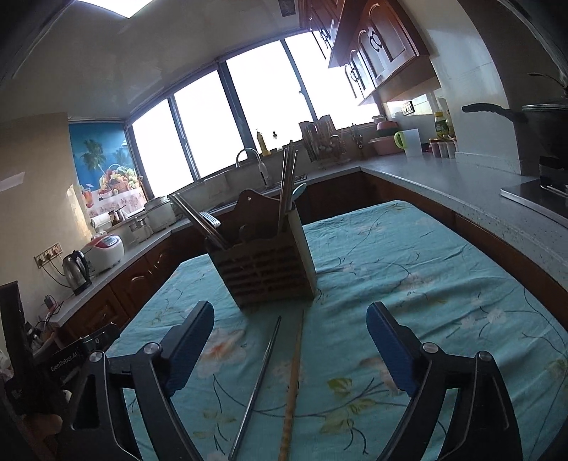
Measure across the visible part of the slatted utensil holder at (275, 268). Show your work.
Actual span ≈ 18.6 cm
Edges: (241, 192), (273, 300)
Span in the image = √((273 − 241)² + (300 − 192)²) = 113 px
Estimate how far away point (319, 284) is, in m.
0.361
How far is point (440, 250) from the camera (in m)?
0.312
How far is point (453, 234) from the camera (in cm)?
33.4
